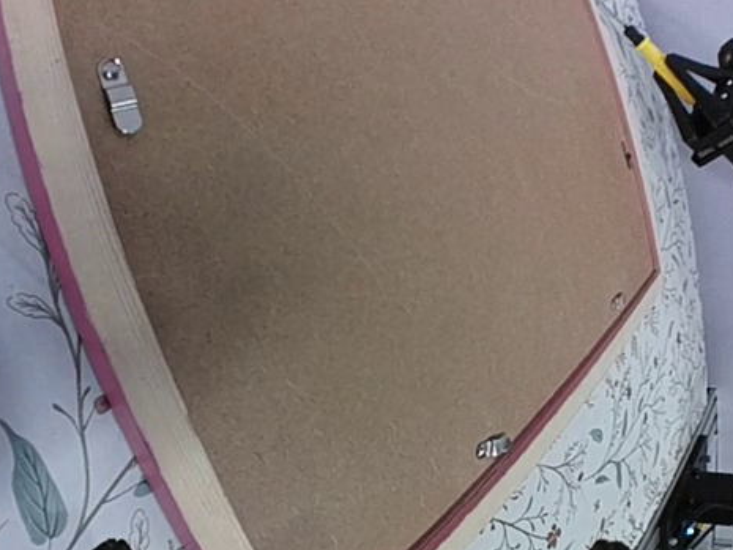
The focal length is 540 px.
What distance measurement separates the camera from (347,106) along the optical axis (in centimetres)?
18.8

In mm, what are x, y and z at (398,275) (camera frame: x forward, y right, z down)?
(197, 12, 0)

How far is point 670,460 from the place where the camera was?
48.5 cm

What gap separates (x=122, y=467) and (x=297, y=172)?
4.13 inches

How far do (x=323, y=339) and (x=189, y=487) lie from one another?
0.065 metres

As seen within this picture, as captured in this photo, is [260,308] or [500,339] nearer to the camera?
[260,308]

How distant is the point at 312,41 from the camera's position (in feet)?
0.589

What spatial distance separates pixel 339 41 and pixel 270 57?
34mm

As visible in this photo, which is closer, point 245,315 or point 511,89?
point 245,315

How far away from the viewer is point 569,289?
296 millimetres

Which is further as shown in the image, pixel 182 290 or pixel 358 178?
pixel 358 178

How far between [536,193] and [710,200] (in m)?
0.487

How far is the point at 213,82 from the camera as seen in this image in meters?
0.151

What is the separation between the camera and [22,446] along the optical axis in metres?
0.115

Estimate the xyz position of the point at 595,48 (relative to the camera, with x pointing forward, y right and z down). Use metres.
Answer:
(0.378, 0.182, -0.183)

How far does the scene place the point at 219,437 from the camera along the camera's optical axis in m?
0.143

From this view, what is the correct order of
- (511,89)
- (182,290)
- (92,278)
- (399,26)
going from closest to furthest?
(92,278) → (182,290) → (399,26) → (511,89)

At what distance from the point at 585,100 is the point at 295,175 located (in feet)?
0.875

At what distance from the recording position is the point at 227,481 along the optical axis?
143 mm

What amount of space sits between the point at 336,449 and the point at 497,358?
0.099 metres

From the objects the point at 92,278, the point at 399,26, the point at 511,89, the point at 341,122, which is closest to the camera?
the point at 92,278

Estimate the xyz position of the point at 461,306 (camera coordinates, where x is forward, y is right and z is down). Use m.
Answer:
(0.223, 0.040, 0.013)

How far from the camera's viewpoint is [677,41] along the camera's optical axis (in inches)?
23.05
